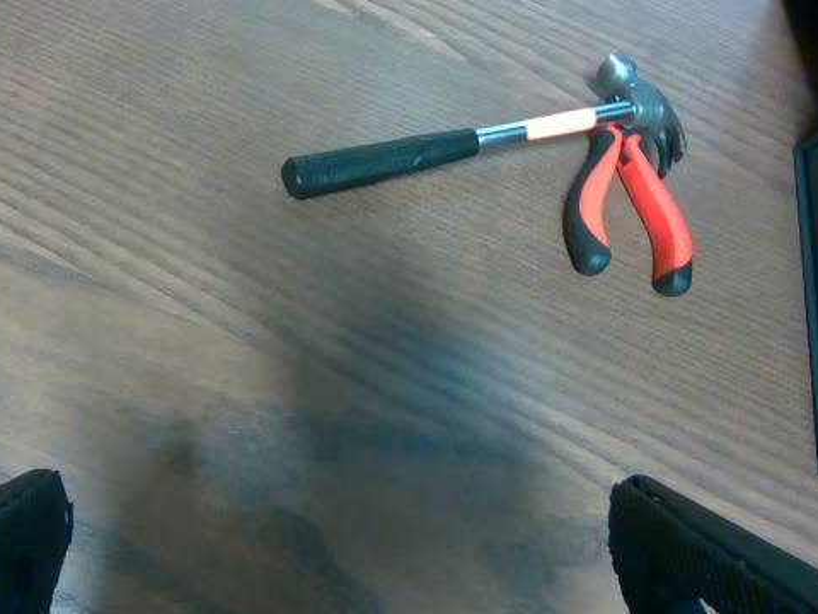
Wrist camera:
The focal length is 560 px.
Which side of the fingers is the red-handled pliers on, and how far over? Give it in inches. Round it.
right by 5in
Estimate the camera's range to the red-handled pliers. Give it in inches. Round it.
10in
Does the hand have to go higher or lower in its camera image to point at the red-handled pliers?
up
